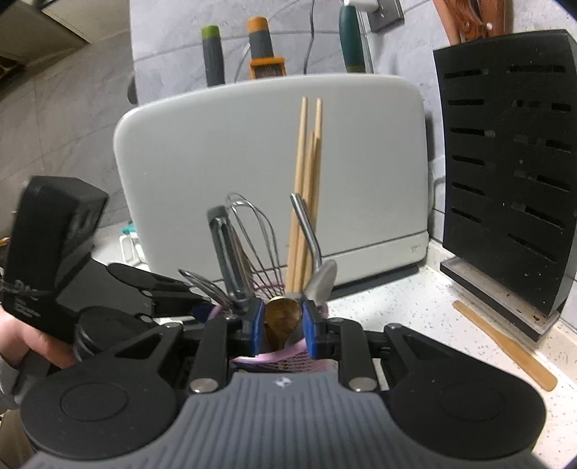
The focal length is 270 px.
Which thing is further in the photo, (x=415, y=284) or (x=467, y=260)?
(x=415, y=284)

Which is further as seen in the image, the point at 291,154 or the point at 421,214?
the point at 421,214

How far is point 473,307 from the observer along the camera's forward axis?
0.264 m

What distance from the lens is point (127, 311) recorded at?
0.136 m

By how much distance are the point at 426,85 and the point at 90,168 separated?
0.988 metres

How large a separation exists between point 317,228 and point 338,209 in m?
0.032

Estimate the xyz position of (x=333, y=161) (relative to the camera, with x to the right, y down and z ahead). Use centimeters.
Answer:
(5.4, -9.0, 28.4)

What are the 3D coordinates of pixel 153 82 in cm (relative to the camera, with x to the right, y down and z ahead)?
(-20.1, -24.7, 32.7)

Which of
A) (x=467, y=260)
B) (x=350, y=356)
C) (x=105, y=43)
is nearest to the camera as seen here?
(x=350, y=356)

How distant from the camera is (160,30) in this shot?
0.965 feet

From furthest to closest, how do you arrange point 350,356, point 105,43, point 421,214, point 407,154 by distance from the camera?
point 105,43 > point 421,214 > point 407,154 > point 350,356

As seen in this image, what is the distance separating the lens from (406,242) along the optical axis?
0.344 meters

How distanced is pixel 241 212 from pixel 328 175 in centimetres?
10.3

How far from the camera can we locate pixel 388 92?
265mm

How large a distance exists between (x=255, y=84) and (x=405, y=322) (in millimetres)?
304

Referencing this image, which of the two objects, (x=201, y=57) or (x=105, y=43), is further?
(x=105, y=43)

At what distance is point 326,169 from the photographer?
0.938 feet

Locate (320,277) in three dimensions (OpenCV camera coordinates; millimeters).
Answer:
(21, 19, 154)

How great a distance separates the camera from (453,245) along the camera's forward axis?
25.9 centimetres

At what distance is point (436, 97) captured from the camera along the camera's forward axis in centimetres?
27.2

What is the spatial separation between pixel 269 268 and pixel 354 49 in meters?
0.309

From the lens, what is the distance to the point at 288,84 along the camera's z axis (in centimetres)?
24.5

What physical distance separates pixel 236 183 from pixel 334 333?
211mm
